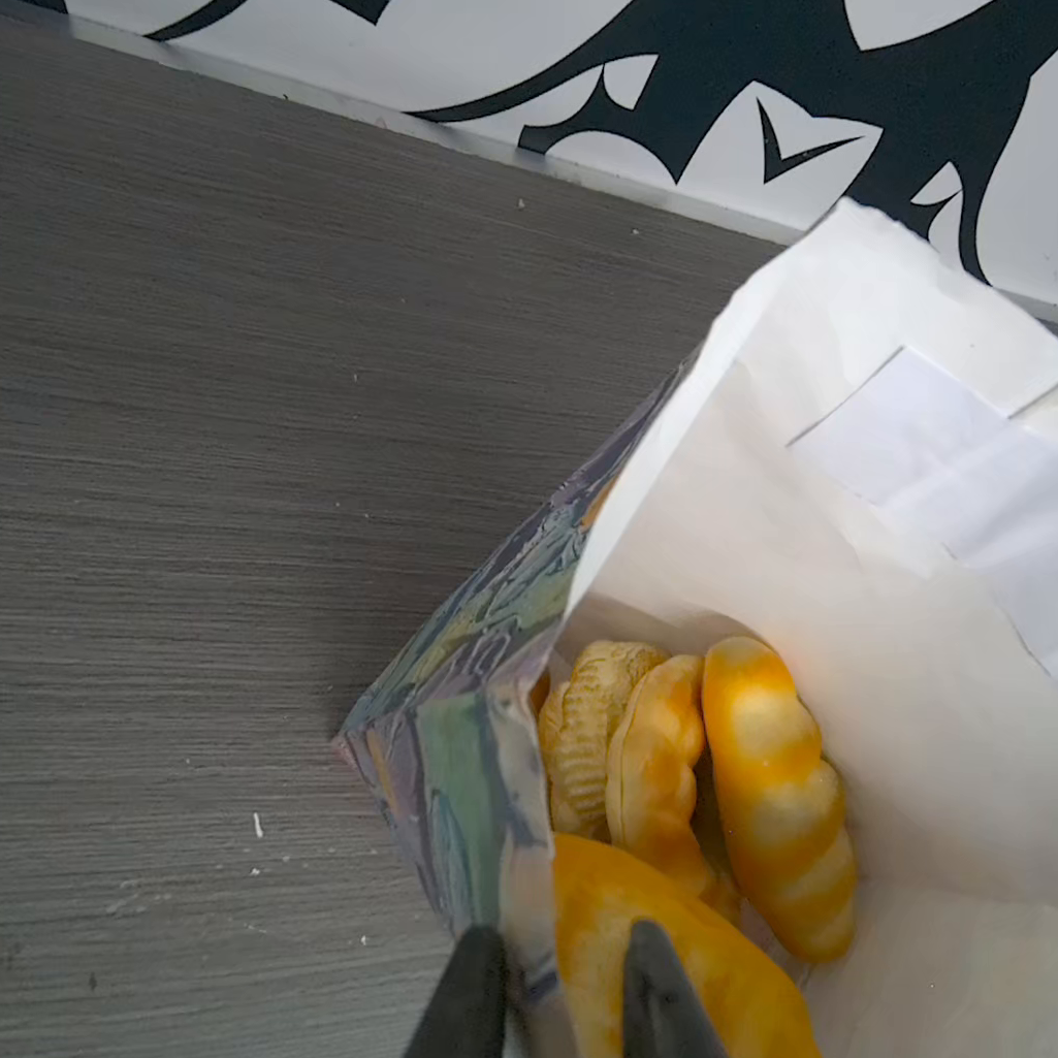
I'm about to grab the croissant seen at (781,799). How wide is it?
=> 4.6 centimeters
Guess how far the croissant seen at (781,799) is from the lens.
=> 24.2 centimeters
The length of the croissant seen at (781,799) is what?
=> 11.5 centimeters
